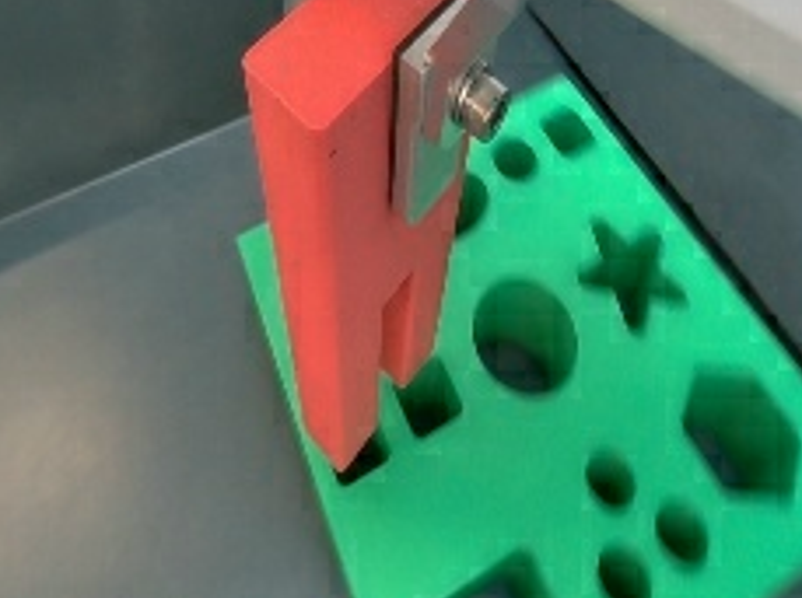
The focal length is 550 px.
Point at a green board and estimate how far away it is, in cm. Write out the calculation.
Location: (593, 477)
Endpoints: (317, 484), (772, 332)
Span in the image = √((772 - 317)² + (484 - 332)²) = 480 px
Physical span ≈ 23.4 cm
Depth = focal length × physical span / span in the image = 550 × 23.4 / 480 = 26.8 cm
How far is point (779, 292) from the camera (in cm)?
32.4
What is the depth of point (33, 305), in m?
0.349
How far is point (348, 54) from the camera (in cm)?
11.0
